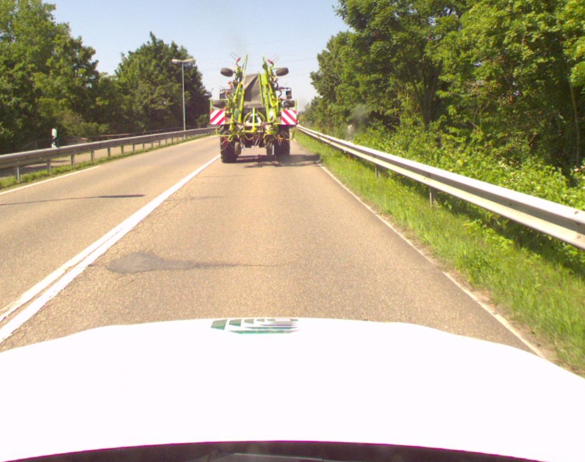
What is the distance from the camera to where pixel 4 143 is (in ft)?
73.8

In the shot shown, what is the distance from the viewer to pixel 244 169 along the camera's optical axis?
15.5 metres

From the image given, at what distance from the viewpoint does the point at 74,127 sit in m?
42.0

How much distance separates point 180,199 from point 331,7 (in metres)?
13.5

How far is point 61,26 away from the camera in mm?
55665

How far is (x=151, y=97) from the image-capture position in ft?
170

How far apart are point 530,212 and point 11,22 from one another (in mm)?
61705

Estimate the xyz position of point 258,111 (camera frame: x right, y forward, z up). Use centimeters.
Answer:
(-115, 1737, 388)

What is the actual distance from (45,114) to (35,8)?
26.7 m

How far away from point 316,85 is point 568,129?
33.9 metres

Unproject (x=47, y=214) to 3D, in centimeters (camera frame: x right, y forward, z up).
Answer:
(-397, 856, 25)

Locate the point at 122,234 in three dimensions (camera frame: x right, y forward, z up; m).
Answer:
(-2.22, 7.01, -0.04)

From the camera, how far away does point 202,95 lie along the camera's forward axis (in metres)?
65.7

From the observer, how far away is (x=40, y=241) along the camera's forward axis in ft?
21.6

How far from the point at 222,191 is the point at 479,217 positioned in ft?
17.7

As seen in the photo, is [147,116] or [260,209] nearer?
[260,209]

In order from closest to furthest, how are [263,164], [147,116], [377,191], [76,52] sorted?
1. [377,191]
2. [263,164]
3. [76,52]
4. [147,116]

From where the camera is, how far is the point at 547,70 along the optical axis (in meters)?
13.2

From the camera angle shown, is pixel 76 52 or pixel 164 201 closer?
pixel 164 201

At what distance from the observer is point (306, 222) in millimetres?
7759

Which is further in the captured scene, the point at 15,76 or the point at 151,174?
the point at 15,76

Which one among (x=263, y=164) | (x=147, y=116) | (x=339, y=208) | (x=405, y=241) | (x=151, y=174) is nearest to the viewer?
(x=405, y=241)

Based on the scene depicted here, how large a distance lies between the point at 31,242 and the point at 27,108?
29.7m
